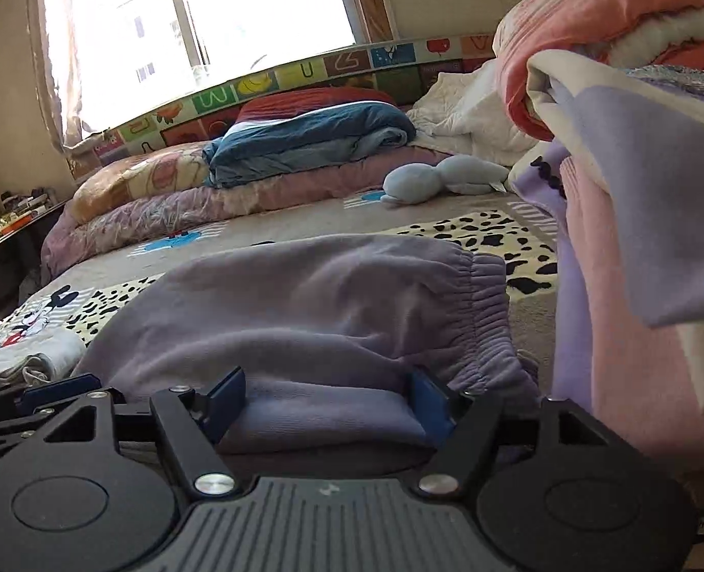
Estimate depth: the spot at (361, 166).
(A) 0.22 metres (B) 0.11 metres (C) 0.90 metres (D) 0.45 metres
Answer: C
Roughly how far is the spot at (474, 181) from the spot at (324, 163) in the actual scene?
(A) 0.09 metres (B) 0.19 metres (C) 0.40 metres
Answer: C
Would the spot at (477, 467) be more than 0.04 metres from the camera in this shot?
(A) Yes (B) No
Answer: A
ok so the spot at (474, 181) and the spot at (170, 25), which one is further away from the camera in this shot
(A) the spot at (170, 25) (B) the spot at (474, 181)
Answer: A
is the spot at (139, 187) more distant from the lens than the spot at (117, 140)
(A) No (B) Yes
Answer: A
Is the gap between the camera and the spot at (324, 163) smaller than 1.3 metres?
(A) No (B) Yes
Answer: B
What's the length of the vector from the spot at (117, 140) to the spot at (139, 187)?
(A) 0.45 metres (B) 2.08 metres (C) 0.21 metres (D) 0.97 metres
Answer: A
